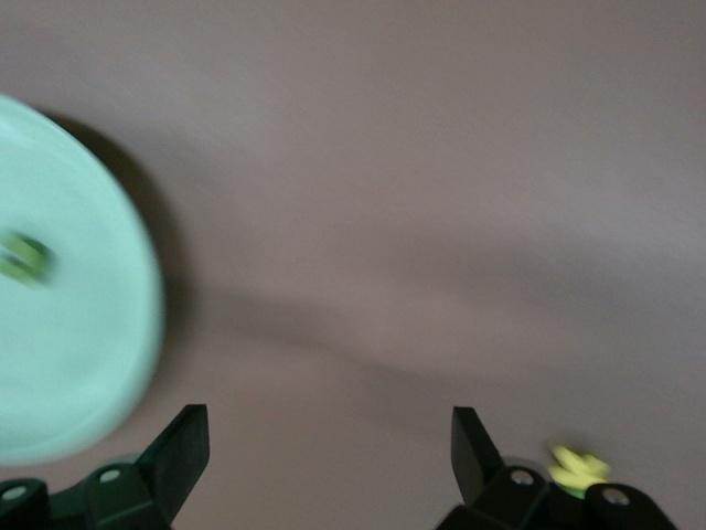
lateral/vertical alignment correction for the pale green plate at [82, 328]
A: right by 14.6 cm, up by 2.2 cm B: right by 14.6 cm, down by 2.2 cm C: left by 14.6 cm, up by 2.2 cm D: left by 14.6 cm, down by 2.2 cm
C
how far do I still have to push forward to be even with the pale green plate
A: 4.2 cm B: 7.9 cm
B
